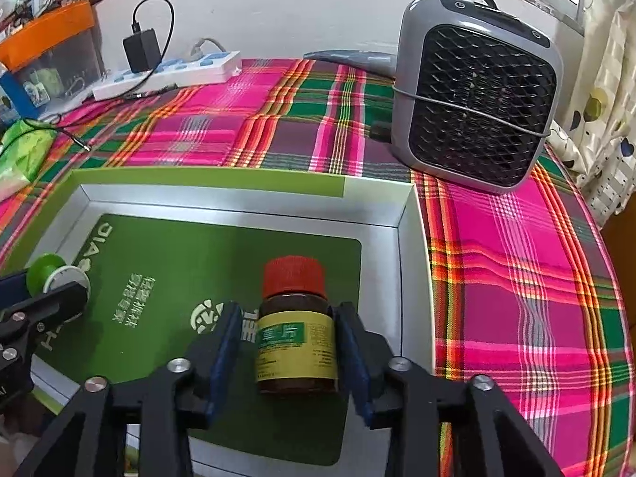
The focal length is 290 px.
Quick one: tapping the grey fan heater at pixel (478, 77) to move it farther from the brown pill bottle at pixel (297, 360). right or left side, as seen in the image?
Left.
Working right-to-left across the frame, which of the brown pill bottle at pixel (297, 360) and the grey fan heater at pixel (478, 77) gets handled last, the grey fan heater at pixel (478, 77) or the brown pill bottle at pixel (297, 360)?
The brown pill bottle.
